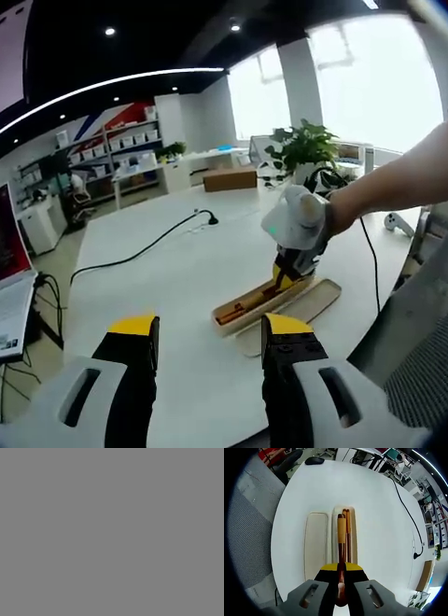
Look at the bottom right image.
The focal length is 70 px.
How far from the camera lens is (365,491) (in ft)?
0.772

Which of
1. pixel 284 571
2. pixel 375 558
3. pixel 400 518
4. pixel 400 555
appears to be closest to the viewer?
pixel 284 571

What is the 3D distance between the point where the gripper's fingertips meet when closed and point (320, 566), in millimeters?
64

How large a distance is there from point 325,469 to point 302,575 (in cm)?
38.0

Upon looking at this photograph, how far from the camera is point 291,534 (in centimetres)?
15.4

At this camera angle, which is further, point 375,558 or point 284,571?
point 375,558

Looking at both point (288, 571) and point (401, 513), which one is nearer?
point (288, 571)

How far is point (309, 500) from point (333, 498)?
0.069 metres

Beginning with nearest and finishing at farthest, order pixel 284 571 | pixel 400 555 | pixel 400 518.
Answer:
1. pixel 284 571
2. pixel 400 555
3. pixel 400 518

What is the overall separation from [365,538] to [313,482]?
0.244 metres

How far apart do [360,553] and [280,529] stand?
0.220 metres

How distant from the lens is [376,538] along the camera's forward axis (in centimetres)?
19.4

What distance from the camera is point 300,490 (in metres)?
0.188

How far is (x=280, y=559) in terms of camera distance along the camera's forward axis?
0.130 metres

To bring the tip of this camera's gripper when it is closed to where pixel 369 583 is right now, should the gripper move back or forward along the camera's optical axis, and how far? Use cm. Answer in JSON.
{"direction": "back", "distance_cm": 7.2}

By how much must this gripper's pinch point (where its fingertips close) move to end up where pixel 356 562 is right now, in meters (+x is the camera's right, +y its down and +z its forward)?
(0.026, 0.015, 0.019)

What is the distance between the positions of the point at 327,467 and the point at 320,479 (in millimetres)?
109

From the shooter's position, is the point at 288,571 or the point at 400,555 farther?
the point at 400,555

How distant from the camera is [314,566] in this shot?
0.480ft

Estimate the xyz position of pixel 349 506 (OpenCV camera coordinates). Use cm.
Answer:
(2.4, -5.9, 18.0)

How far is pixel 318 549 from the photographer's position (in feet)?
0.519

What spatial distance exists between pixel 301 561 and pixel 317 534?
3.04 inches

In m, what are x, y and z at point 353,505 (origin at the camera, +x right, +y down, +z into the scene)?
(0.040, -0.073, 0.206)

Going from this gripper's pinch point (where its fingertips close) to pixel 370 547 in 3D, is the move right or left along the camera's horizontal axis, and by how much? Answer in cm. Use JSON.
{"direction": "right", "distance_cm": 7.2}

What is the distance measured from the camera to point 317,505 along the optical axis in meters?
0.185

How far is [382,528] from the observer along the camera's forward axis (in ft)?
0.682

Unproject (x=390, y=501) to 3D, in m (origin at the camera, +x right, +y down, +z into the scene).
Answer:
(0.224, -0.127, 0.257)
